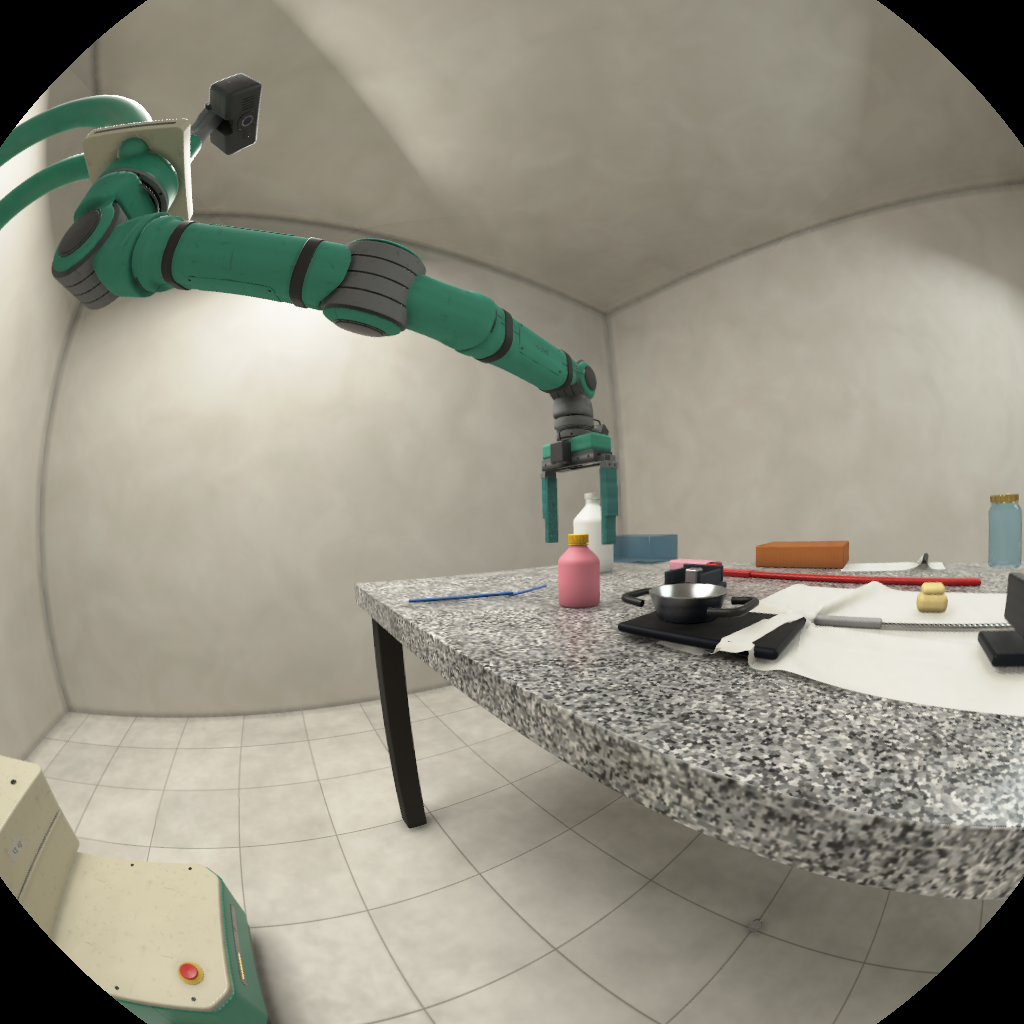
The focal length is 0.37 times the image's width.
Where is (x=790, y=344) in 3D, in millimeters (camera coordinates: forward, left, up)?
(1623, -1607, 967)

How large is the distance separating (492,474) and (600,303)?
172.4cm

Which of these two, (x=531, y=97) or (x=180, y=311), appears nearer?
(x=531, y=97)

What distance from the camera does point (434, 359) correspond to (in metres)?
1.946

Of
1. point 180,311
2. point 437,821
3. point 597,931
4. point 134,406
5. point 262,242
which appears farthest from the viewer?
point 180,311

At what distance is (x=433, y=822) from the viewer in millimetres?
836

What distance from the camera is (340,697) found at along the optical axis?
5.159 ft

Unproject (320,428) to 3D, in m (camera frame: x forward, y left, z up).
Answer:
(1.598, 0.900, 0.393)

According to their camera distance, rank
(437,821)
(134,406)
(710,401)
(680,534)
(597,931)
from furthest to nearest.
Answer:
(680,534) → (710,401) → (134,406) → (437,821) → (597,931)

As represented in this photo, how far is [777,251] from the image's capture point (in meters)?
1.552

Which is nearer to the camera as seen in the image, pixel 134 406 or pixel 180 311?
pixel 134 406

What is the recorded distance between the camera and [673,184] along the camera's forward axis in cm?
131.6

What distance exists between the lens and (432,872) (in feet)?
2.068

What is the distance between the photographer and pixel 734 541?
2011 millimetres

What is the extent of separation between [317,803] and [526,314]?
9.206ft

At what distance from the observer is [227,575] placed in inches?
52.08

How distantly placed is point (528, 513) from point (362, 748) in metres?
1.560

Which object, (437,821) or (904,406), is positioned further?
(904,406)

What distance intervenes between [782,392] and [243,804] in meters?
3.050

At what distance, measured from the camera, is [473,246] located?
1.949 meters

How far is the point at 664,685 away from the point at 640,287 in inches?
113.44

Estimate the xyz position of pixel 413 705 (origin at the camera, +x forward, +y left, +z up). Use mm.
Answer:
(1649, 482, -948)

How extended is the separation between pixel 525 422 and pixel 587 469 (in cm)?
58.4
